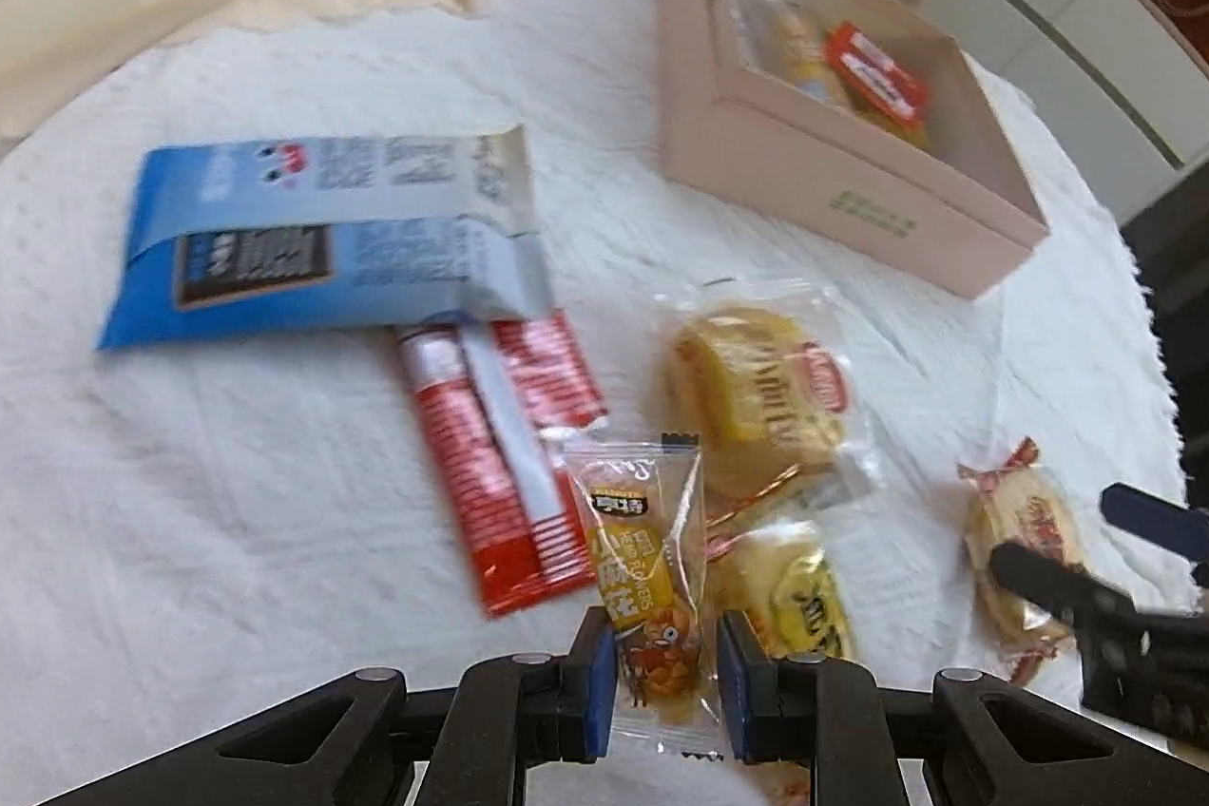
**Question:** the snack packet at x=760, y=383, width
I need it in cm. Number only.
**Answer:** 6

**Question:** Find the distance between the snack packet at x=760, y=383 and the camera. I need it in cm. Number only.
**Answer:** 23

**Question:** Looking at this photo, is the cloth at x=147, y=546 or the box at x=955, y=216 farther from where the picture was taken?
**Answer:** box

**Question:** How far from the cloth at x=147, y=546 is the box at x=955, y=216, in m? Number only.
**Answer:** 0.36

